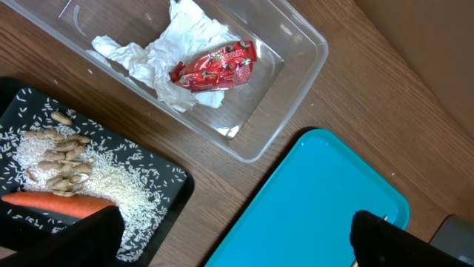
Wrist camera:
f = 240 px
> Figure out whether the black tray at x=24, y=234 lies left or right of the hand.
Left.
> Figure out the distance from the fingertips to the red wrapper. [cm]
24.4 cm.
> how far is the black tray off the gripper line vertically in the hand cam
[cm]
Down by 19.2 cm.
